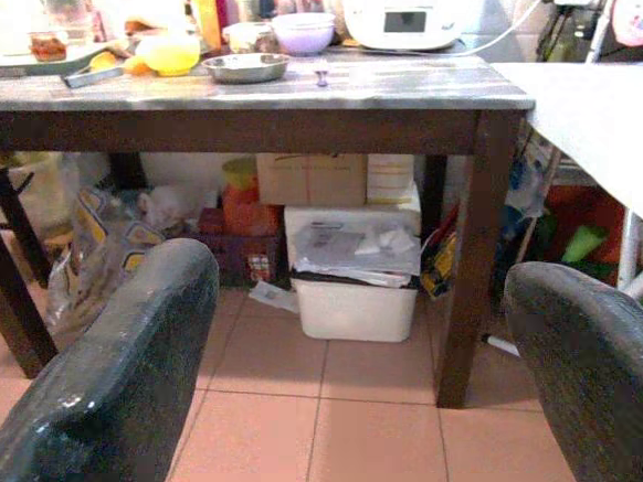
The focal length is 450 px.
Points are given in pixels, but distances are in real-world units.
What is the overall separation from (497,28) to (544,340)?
4.366 ft

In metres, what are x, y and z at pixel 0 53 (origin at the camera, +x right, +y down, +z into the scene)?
(-0.675, -0.396, 0.963)

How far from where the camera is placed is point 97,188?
1351 mm

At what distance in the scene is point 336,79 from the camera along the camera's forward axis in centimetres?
75.8

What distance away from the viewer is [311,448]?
3.066 ft

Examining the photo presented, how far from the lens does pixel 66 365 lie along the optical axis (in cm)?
6.1

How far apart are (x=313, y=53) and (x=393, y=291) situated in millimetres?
569

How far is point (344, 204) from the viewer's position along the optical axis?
124.7 cm

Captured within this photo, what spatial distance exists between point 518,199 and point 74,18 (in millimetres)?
1105

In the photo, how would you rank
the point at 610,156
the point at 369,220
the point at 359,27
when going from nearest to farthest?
the point at 610,156, the point at 359,27, the point at 369,220

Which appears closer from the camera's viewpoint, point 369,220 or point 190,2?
point 190,2

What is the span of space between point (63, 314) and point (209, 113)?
85.8 centimetres

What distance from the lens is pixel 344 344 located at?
118.0 centimetres

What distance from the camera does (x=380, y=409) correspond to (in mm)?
1001

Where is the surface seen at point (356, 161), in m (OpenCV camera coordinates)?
(0.092, -0.211, 1.186)

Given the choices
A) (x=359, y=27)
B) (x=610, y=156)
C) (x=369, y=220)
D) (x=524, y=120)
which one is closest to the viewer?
(x=610, y=156)

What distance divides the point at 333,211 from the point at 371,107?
578 millimetres

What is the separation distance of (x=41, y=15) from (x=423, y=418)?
4.624 ft

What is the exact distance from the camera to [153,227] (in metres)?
1.31

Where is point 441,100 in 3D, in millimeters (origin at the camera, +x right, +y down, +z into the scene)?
(171, -201, 637)

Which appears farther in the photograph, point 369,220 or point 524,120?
point 369,220

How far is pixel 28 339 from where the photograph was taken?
3.430ft
